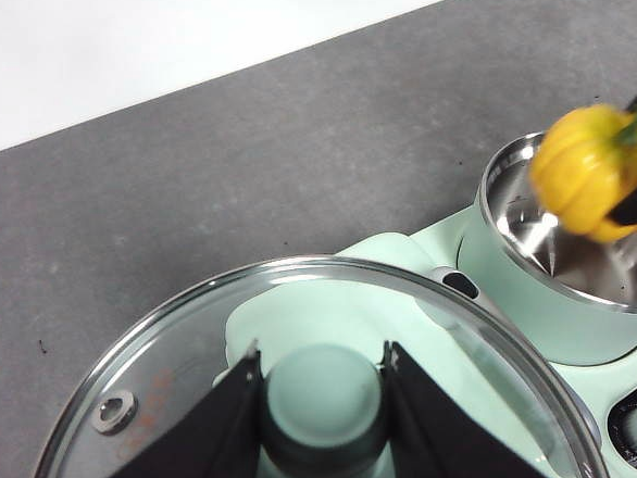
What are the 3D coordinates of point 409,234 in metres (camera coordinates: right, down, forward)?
(0.092, -0.005, 0.499)

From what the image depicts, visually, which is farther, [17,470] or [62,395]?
[62,395]

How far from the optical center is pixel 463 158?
565mm

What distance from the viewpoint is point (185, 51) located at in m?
0.605

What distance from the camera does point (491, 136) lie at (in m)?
0.586

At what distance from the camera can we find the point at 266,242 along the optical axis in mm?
494

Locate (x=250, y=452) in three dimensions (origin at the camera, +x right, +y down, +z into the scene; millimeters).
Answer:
(-14, 45, 104)

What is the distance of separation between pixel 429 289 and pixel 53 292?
0.396m

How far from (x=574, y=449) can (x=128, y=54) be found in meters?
0.584

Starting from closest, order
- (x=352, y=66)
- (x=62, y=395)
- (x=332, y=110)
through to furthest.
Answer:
(x=62, y=395) → (x=332, y=110) → (x=352, y=66)

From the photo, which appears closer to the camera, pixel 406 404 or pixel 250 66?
pixel 406 404

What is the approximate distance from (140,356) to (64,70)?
1.605 ft

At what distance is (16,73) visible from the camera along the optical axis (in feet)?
1.708

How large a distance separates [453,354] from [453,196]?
14.79 inches

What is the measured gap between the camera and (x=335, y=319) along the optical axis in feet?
0.611

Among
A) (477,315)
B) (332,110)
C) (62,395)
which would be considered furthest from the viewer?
(332,110)

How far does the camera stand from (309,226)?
1.662ft

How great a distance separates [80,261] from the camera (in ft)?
1.579

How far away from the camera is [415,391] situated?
0.308 ft

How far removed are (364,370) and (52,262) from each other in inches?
17.80

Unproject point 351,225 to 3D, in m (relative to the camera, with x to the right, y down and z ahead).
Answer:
(0.034, -0.014, 0.507)

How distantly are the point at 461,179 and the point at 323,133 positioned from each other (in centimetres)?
17.1

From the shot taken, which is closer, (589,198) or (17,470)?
(589,198)
